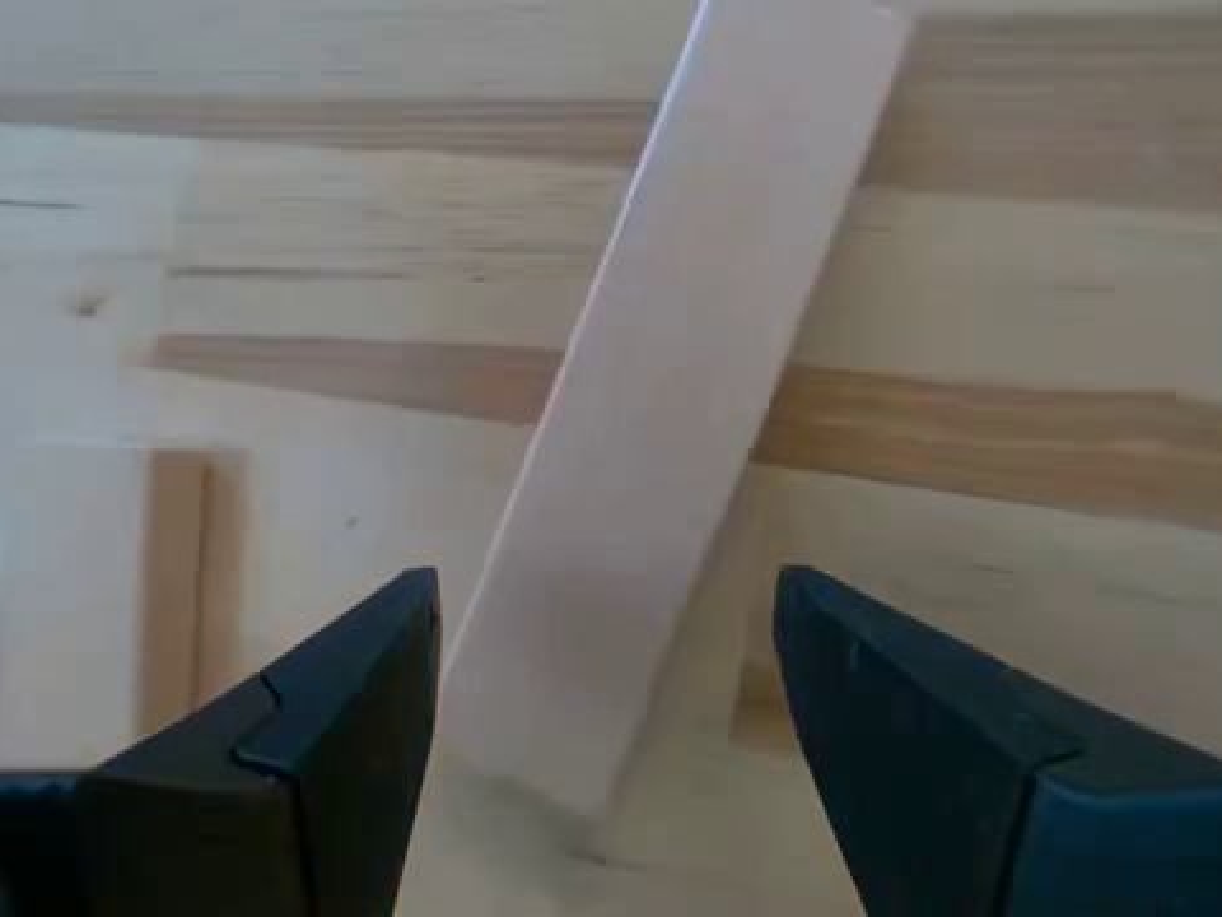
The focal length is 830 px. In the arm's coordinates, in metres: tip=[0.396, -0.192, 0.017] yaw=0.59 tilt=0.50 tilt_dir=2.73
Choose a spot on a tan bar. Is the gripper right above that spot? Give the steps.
Tan bar: at (678, 383)
Where the gripper would land: (632, 592)
Gap right in the image ≈ 0.006 m
Gap up in the image ≈ 0.029 m
Image right, in the arm's axes = (cos(yaw), sin(yaw)) = (cos(0.59), sin(0.59)) = (0.831, 0.556)
Image up, in the arm's axes = (-sin(yaw), cos(yaw)) = (-0.556, 0.831)
Move = gap right × image right + gap up × image up = 0.006 × (0.831, 0.556) + 0.029 × (-0.556, 0.831) = (-0.011, 0.027) m
New position = tip + move = (0.396, -0.192) + (-0.011, 0.027) = (0.385, -0.165) m
Length of the move = √((-0.011)² + 0.027²) = 0.029 m
Lined up (within 0.02 m)? 0.029 ≥ 0.02, so no
